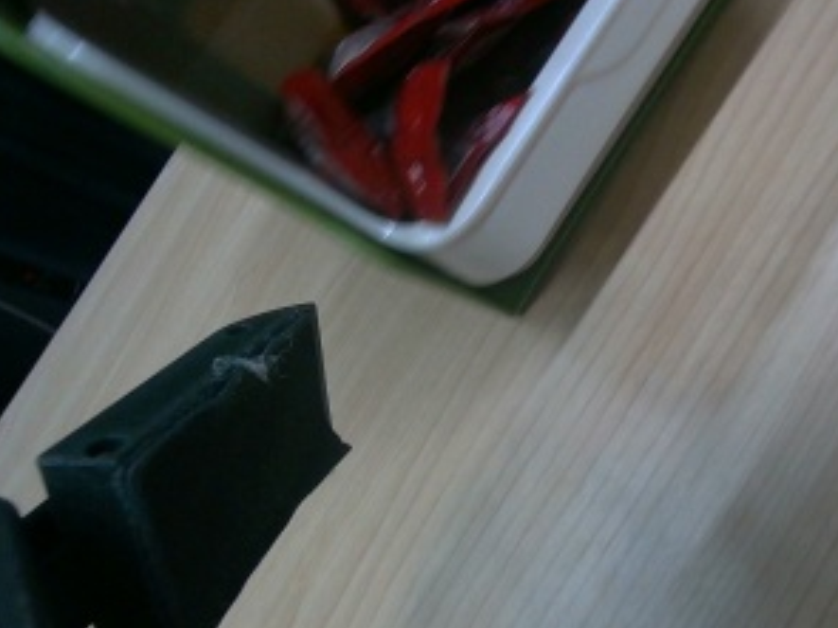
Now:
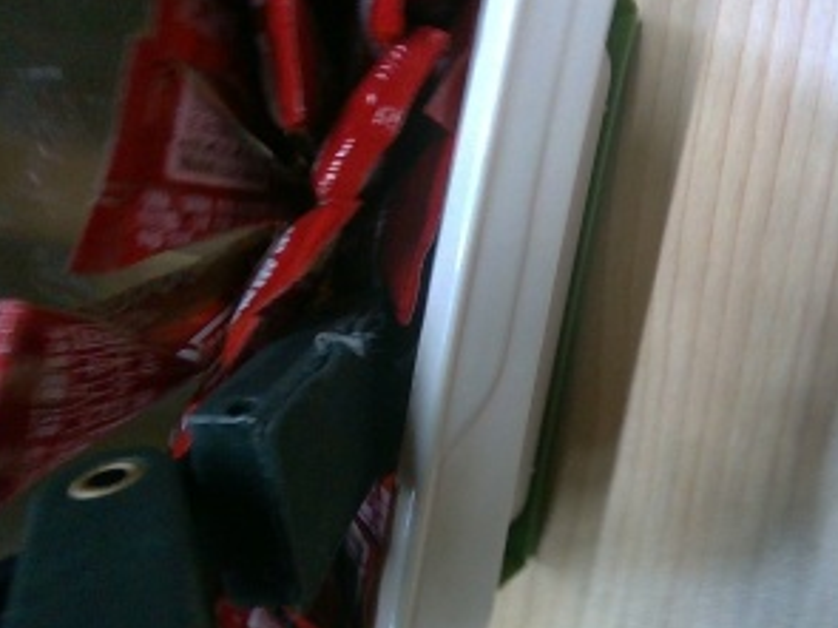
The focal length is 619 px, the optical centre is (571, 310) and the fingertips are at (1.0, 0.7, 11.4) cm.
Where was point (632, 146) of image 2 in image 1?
[731, 19]
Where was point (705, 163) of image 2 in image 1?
[789, 41]
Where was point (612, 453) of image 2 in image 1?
[618, 255]
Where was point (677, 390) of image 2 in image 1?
[686, 229]
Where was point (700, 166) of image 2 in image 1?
[783, 42]
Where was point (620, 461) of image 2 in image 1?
[620, 267]
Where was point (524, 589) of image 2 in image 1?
[504, 336]
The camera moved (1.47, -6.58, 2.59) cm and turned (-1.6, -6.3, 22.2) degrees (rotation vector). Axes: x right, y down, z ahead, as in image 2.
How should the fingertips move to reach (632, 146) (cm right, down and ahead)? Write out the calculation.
Same point in image 1: (731, 19)
Lens distortion: small
Corrected for the turn = (731, 19) rotated by (1.6, 6.3, -22.2) degrees = (675, -64)
Disparity in y = -64 - 146 = -210 px
Pixels from centre = -64 - 310 = -374 px
Depth = (focal length * move down - pixels from centre * move ahead) / disparity = (619 * (-6.58) - (-374) * 2.59) / (-210) = (-4073.02 - (-968.66)) / (-210) = -3104.36 / (-210) = 14.8 cm
Right of the camera = (x - centre x) * depth / focal length = (632 - 571) * 14.8 / 619 = 1.5 cm
Down from the camera = (y - centre y) * depth / focal length = (146 - 310) * 14.8 / 619 = -3.9 cm
From the fingertips = (right, down, depth) - fingertips = (1.5, -3.9, 14.8) - (1.0, 0.7, 11.4) = (0.5, -4.6, 3.4) cm
Between the fingers? no
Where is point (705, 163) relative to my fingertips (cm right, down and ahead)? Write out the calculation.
Same point in image 1: (789, 41)
Lens distortion: small
Corrected for the turn = (789, 41) rotated by (1.6, 6.3, -22.2) degrees = (741, -69)
Disparity in y = -69 - 163 = -232 px
Pixels from centre = -69 - 310 = -379 px
Depth = (focal length * move down - pixels from centre * move ahead) / disparity = (619 * (-6.58) - (-379) * 2.59) / (-232) = (-4073.02 - (-981.61)) / (-232) = -3091.41 / (-232) = 13.3 cm
Right of the camera = (x - centre x) * depth / focal length = (705 - 571) * 13.3 / 619 = 2.9 cm
Down from the camera = (y - centre y) * depth / focal length = (163 - 310) * 13.3 / 619 = -3.2 cm
From the fingertips = (right, down, depth) - fingertips = (2.9, -3.2, 13.3) - (1.0, 0.7, 11.4) = (1.9, -3.9, 1.9) cm
Between the fingers? no
